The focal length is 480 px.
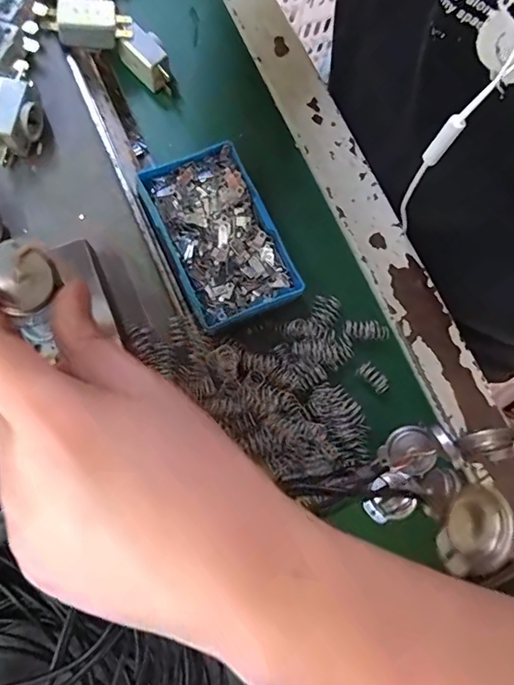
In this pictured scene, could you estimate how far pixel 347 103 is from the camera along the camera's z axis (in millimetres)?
346

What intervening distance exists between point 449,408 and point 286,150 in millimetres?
210

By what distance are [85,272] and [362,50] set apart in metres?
0.250

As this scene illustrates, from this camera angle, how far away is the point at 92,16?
0.986 ft

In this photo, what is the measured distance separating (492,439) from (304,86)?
0.268 meters

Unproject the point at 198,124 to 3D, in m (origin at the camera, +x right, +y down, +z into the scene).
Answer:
(-0.042, -0.160, 0.335)

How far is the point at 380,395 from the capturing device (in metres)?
0.321

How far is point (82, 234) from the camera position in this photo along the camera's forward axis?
0.936 ft

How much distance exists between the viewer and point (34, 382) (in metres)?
0.144

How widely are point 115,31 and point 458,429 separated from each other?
13.75 inches

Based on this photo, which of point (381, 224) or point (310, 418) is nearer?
point (310, 418)

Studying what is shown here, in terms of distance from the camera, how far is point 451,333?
334 mm

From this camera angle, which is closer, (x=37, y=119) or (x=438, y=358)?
(x=37, y=119)

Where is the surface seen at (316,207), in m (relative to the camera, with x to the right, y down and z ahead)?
(0.042, -0.098, 0.341)

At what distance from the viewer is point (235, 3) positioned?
346 millimetres

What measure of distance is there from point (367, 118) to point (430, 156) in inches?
4.20

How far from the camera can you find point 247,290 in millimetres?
311

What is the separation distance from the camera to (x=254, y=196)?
0.309m

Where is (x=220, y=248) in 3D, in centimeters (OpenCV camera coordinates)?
(-2.5, -6.4, 31.5)

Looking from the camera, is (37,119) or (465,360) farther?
(465,360)

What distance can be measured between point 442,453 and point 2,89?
328 mm
